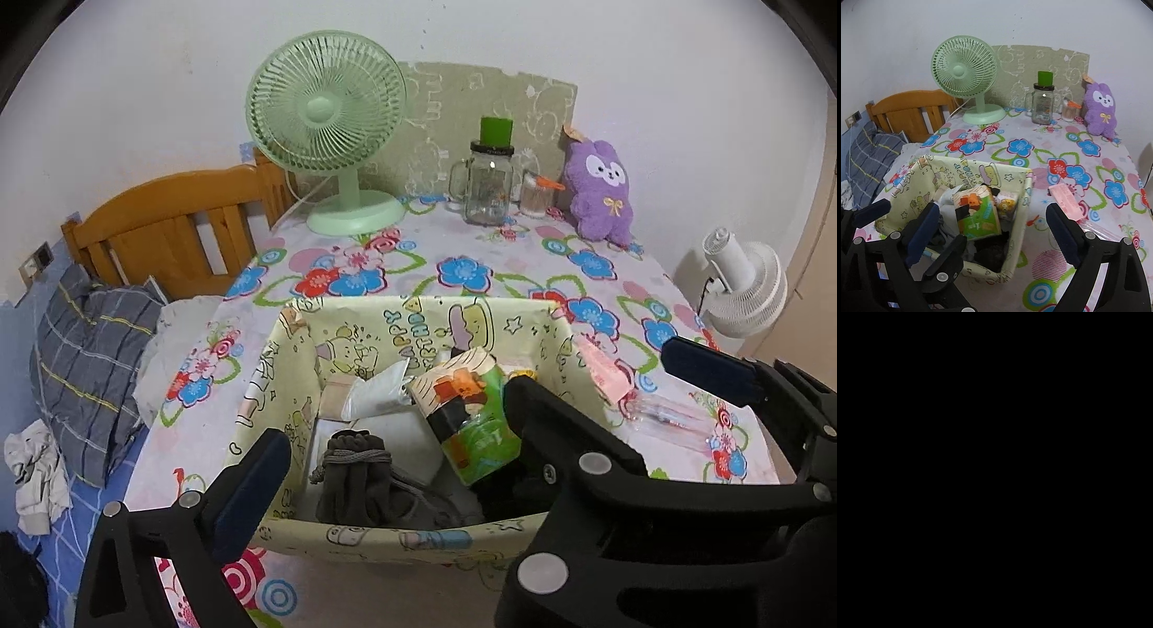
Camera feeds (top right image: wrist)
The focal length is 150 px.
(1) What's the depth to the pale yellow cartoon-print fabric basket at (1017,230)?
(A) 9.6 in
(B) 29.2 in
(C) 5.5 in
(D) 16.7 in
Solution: C
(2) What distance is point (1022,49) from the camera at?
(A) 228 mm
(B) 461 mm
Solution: B
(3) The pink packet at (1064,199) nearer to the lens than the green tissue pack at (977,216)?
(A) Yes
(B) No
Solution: B
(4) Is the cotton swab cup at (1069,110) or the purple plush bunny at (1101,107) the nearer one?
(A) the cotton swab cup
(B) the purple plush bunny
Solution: B
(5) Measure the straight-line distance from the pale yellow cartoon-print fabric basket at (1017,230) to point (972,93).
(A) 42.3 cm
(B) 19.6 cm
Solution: A
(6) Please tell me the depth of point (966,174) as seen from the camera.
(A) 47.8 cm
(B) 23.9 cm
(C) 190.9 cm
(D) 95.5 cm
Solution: B
